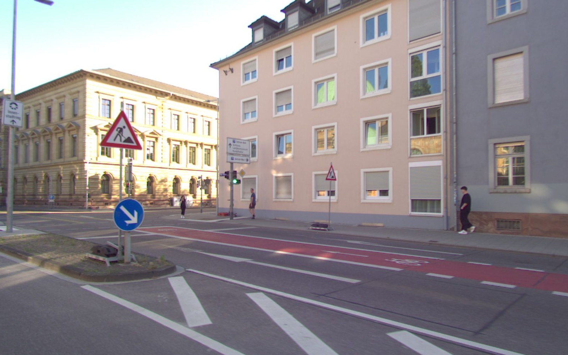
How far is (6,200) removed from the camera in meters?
53.6

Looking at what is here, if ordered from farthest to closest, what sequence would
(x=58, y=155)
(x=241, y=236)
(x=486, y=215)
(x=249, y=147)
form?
1. (x=58, y=155)
2. (x=249, y=147)
3. (x=486, y=215)
4. (x=241, y=236)

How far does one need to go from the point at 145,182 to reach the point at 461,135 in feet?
140

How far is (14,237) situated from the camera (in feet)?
34.9

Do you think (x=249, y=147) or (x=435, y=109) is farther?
(x=249, y=147)

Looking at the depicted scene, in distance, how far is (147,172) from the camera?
49.2 m

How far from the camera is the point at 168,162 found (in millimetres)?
52661

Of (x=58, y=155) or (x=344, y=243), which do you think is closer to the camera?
(x=344, y=243)

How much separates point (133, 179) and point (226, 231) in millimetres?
37039

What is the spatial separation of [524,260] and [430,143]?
8537 mm

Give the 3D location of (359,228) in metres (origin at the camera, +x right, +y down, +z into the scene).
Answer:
(3.51, 2.33, 16.68)

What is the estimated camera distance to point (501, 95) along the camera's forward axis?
1469cm

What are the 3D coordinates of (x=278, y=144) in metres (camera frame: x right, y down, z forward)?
(-0.35, -2.06, 23.13)

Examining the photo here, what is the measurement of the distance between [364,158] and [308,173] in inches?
147

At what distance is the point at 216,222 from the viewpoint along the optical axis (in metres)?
20.9

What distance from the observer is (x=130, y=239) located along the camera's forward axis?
11781 mm

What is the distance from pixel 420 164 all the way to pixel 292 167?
7.83m

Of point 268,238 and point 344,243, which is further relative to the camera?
point 268,238

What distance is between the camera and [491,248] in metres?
11.3

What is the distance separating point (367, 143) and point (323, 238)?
7.58 metres

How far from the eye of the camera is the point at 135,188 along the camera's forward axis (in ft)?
157

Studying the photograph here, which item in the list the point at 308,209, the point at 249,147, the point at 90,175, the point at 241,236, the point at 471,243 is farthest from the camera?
the point at 90,175

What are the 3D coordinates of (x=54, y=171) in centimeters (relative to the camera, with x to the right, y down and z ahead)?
(-3053, -84, 4684)
